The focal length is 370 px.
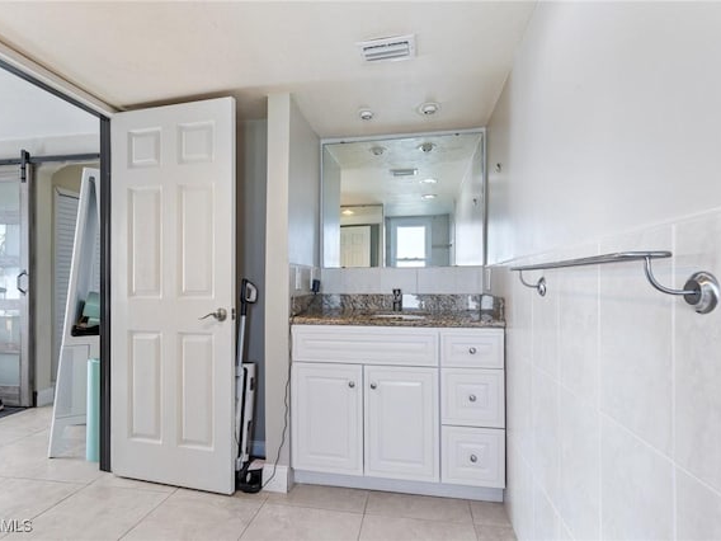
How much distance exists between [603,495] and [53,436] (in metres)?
3.15

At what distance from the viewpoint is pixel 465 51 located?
69.7 inches

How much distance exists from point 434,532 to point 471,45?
7.51ft

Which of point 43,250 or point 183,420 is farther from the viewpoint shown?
point 43,250

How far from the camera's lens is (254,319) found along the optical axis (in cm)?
253

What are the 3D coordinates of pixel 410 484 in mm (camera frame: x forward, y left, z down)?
(2085, -278, 1201)

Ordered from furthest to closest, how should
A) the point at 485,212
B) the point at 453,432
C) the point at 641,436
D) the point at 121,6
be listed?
the point at 485,212 → the point at 453,432 → the point at 121,6 → the point at 641,436

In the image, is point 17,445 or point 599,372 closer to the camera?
point 599,372

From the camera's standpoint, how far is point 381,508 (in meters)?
1.94

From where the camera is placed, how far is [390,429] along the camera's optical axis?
2.04 m

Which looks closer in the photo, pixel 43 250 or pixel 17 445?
pixel 17 445

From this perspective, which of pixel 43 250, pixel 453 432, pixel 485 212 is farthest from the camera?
pixel 43 250

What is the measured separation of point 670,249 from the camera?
0.72 meters

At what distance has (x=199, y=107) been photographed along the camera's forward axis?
2132 mm

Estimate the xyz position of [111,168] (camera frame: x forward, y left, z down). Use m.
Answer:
(2.27, 1.57, -0.64)

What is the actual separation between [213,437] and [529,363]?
1.71 metres

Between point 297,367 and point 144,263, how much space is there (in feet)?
3.70

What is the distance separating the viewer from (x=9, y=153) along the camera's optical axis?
11.0ft

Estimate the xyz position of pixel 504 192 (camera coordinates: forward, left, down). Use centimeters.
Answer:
(203, -78, -42)

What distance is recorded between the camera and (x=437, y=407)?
201 centimetres

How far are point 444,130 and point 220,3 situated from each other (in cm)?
169

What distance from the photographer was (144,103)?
2290mm

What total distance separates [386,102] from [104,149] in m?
1.80
